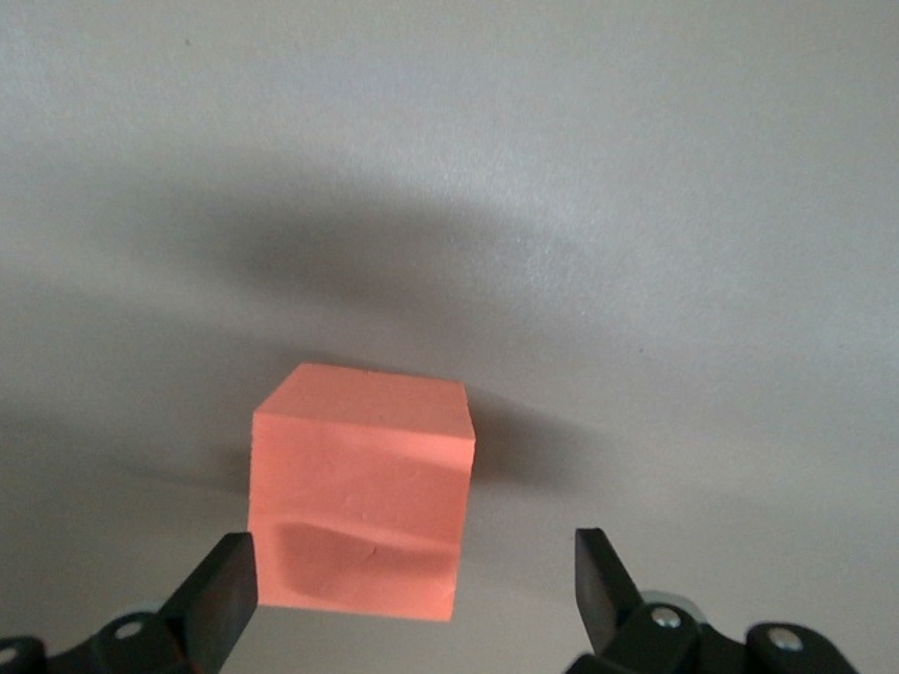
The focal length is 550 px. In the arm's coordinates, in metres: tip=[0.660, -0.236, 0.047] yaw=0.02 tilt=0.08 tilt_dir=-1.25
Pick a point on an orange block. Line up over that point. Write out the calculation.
Orange block: pixel (360, 473)
Spot straight below the gripper: (416, 537)
Gap right in the picture ≈ -0.015 m
Gap up in the picture ≈ 0.024 m
Picture right, in the arm's axes = (cos(yaw), sin(yaw)) = (cos(0.02), sin(0.02)) = (1.000, 0.020)
Picture up, in the arm's axes = (-sin(yaw), cos(yaw)) = (-0.020, 1.000)
Move = gap right × picture right + gap up × picture up = -0.015 × (1.000, 0.020) + 0.024 × (-0.020, 1.000) = (-0.015, 0.024) m
New position = tip + move = (0.660, -0.236) + (-0.015, 0.024) = (0.645, -0.212) m
Length of the move = √((-0.015)² + 0.024²) = 0.028 m
Lined up before moving (within 0.02 m)? 0.028 ≥ 0.02, so no
